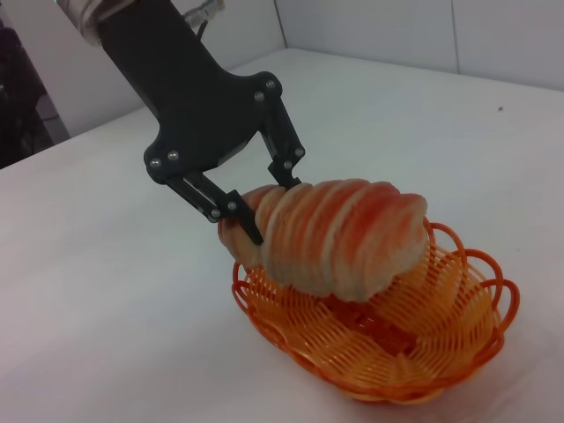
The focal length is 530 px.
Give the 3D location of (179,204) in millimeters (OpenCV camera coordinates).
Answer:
(-110, -9, 543)

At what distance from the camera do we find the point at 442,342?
282 mm

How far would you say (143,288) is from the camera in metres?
0.429

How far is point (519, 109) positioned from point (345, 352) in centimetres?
34.4

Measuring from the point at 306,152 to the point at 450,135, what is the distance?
147 millimetres

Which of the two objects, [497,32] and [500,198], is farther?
[497,32]

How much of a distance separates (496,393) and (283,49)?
2.650 ft

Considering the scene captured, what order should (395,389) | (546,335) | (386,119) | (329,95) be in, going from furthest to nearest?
(329,95) → (386,119) → (546,335) → (395,389)

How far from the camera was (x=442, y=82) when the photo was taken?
631 millimetres

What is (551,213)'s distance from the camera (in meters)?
0.371

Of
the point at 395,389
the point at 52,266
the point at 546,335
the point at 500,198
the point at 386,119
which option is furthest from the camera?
the point at 386,119

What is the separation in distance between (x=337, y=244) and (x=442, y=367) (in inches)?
3.26

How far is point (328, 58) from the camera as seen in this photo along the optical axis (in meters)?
0.848

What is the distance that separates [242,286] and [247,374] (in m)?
0.053

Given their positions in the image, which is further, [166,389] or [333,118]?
[333,118]

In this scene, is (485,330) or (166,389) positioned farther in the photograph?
(166,389)

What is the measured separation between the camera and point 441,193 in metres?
0.429

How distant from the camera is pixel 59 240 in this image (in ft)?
1.795

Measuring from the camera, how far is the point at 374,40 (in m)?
0.747

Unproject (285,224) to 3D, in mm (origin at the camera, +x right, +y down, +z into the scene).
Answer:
(-1, 6, 265)

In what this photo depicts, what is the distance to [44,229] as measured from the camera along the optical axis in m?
0.579

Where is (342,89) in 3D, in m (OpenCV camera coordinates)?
(0.072, -0.163, 0.706)

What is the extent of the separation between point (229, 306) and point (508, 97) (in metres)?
0.364
